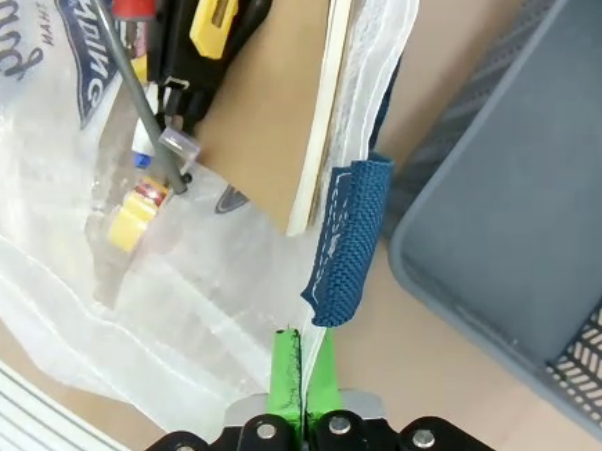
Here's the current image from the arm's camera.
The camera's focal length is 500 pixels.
The surface at (36, 83) and the store basket at pixel (581, 179): distance, in metres? -> Roughly 0.433m in a straight line.
Please compare the surface at (181, 18) and the surface at (588, 8) and say which is nearer to the camera. -> The surface at (181, 18), it seems.
depth of the surface at (577, 289)
(in metres) -> It's 0.375m away.
distance camera the store basket at pixel (581, 179)
(in metres) -> It's about 0.363m away.
Estimate the true distance between the surface at (588, 8) and the surface at (577, 289). (in metres) -> My estimate is 0.235m.
For this image, is the camera closer to the surface at (534, 418) or not, when compared with the surface at (36, 83)? -> No.
At what distance from the camera does the surface at (13, 8) appear, in metres? -> Roughly 0.324m from the viewpoint.
I want to know how far the surface at (569, 360) is from the camera. (in metres) -> It's roughly 0.369m from the lens.
